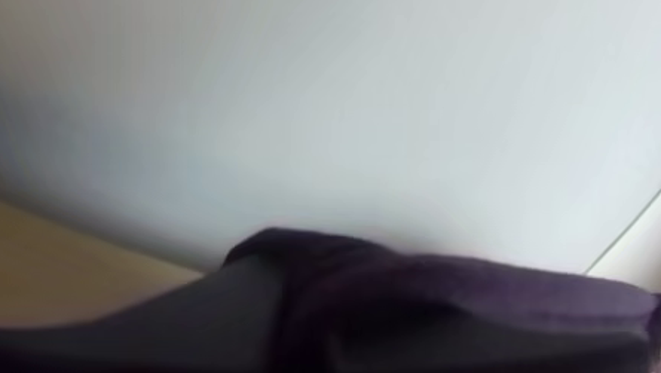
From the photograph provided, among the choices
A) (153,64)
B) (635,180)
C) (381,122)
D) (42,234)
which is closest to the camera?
(42,234)

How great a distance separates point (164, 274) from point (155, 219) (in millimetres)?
135

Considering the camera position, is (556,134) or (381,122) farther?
(556,134)

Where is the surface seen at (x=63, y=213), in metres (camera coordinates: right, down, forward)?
(-0.321, 0.039, 0.561)

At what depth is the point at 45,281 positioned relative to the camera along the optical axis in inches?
15.13

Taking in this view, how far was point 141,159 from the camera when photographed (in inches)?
21.76

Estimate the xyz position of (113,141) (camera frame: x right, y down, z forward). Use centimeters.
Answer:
(-23.7, -4.5, 52.5)

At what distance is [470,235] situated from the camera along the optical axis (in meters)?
0.87

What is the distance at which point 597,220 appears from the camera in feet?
3.38

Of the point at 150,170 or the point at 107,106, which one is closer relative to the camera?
the point at 107,106

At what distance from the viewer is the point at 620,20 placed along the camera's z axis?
67.0cm

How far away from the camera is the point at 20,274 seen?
0.37 metres

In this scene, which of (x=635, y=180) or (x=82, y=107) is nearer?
(x=82, y=107)

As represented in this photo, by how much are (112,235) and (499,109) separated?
21.65 inches

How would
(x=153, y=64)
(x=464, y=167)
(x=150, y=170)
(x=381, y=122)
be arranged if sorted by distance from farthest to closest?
1. (x=464, y=167)
2. (x=381, y=122)
3. (x=150, y=170)
4. (x=153, y=64)

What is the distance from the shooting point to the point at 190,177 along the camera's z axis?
592 millimetres

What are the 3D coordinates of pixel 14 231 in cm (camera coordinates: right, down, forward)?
(-28.0, 4.8, 39.6)

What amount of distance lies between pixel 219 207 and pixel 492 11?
1.376ft

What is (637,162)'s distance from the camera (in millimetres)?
950

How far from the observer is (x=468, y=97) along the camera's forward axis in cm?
66.1

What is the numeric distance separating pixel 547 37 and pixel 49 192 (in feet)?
2.20

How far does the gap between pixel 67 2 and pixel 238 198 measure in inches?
12.58

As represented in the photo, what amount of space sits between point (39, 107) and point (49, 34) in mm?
84
